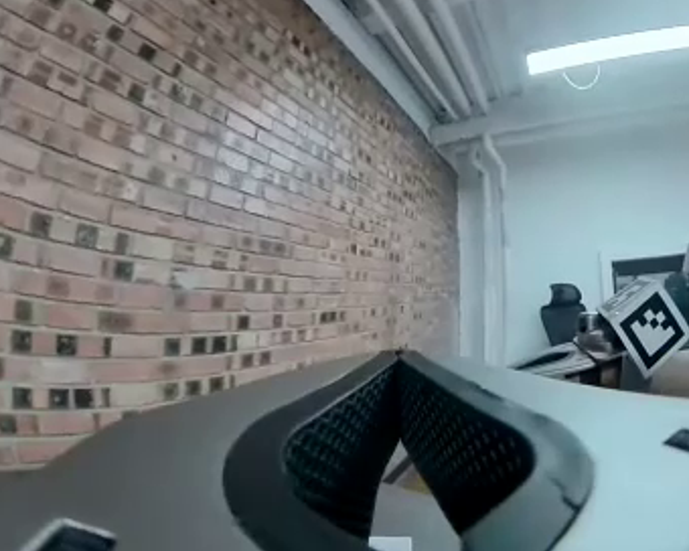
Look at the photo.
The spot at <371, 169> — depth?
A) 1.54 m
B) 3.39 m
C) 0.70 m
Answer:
A
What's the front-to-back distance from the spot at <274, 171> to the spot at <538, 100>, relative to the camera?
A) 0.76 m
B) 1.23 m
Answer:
A
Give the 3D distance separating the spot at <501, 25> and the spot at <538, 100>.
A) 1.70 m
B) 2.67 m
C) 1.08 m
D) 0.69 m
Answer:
D
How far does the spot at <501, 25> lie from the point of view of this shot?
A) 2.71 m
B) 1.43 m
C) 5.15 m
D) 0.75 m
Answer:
B
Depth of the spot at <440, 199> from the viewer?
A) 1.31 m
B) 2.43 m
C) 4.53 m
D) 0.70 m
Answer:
B
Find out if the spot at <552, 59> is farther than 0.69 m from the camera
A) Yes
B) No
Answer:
A
